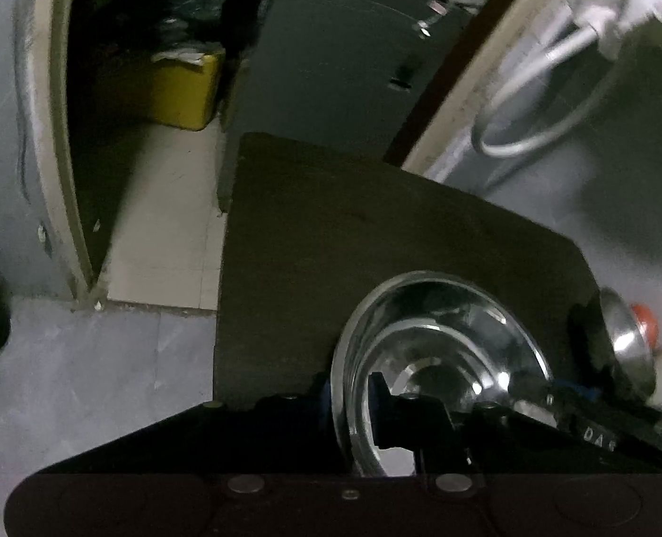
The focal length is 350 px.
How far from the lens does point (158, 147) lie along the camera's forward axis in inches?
50.68

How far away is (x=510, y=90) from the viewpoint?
36.9cm

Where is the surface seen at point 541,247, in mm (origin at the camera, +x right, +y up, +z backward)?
(255, 30, -375)

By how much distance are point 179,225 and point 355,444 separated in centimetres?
112.7

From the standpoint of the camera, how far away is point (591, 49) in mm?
349

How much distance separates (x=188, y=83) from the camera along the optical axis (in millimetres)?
1199

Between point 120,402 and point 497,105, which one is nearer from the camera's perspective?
point 497,105

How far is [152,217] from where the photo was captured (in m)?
1.091

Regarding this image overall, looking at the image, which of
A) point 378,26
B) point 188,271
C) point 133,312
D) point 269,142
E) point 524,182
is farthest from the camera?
point 188,271

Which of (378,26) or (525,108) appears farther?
(378,26)

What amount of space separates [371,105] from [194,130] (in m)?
0.897

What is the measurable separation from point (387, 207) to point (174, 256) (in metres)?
0.927

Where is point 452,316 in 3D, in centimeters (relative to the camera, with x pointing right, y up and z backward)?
(7.6, -2.9, -21.2)

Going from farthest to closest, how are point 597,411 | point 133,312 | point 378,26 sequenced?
point 133,312, point 378,26, point 597,411

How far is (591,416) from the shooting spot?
0.129 meters

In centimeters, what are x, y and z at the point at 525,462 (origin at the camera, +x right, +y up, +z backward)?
(4.2, -4.1, -5.9)

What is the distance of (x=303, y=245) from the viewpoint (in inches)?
9.06

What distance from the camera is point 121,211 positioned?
3.462 ft

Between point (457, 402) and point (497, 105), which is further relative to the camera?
point (497, 105)

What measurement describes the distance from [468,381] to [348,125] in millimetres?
903

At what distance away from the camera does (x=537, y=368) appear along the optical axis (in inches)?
7.60

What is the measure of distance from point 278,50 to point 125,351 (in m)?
0.867

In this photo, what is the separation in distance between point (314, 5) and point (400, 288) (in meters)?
0.774
